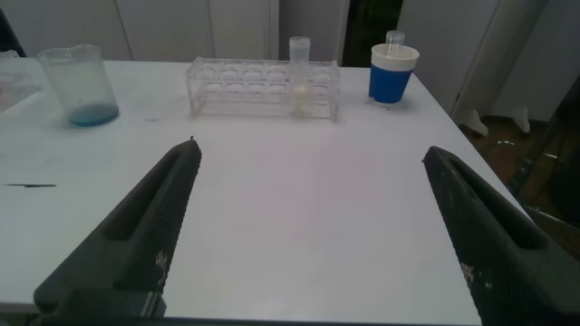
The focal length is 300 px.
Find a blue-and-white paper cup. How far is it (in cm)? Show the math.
Location: (391, 68)
Endpoints: (371, 73), (410, 76)
Span in pixels = √((410 - 371)² + (76 - 73)²) = 39 px
Real span ≈ 6.4 cm
Depth = focal length × real span / span in pixels = 300 × 6.4 / 39 = 49.2 cm
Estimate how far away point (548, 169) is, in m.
1.50
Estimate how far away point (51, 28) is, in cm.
124.4
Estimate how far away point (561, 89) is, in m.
1.67
